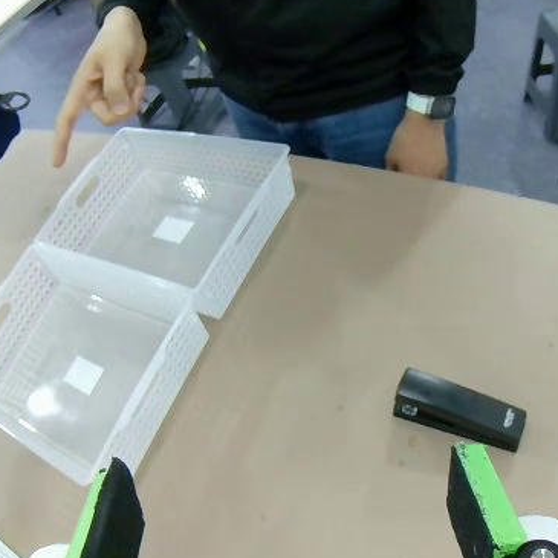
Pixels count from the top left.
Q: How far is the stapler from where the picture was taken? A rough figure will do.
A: ~0.45 metres
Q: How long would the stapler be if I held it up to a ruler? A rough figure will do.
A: ~0.11 metres
